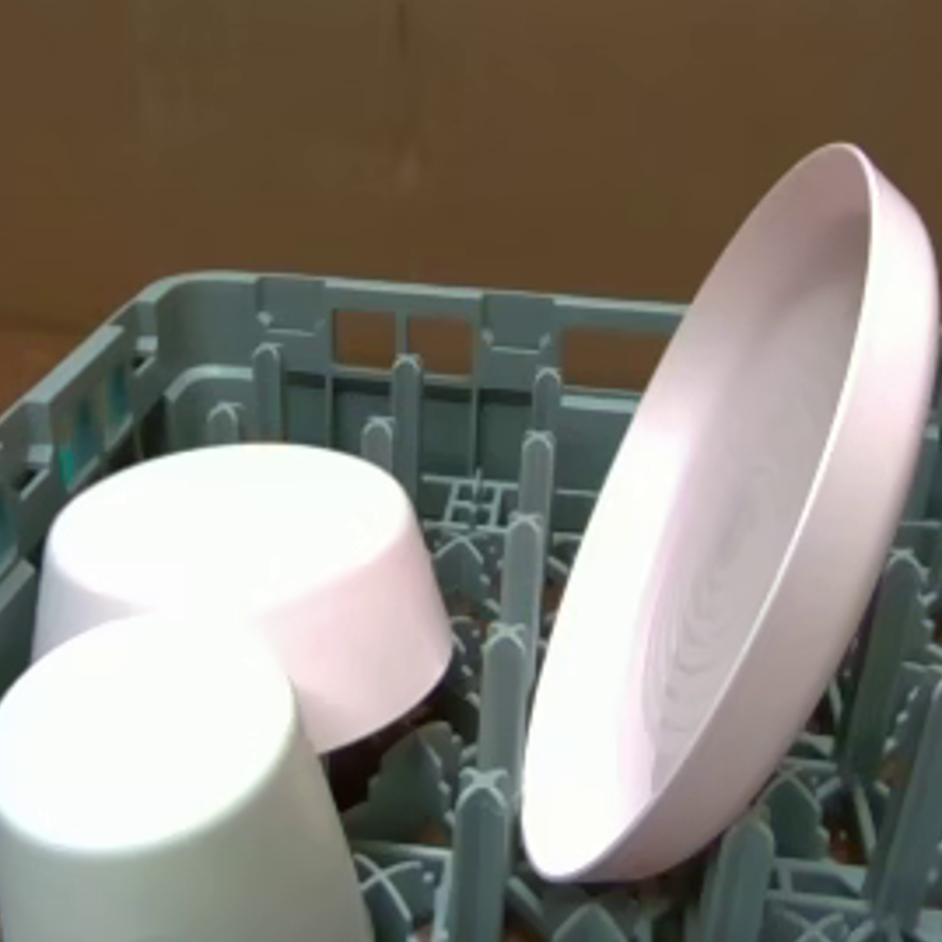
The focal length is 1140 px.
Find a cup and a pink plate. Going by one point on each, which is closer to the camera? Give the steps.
Cup: pixel (166, 845), depth ≈ 19.0 cm
Pink plate: pixel (765, 463), depth ≈ 31.4 cm
Comparison: 19.0 < 31.4
Answer: cup
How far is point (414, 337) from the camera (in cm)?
48.6
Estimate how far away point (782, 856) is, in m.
0.321
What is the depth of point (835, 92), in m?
0.539
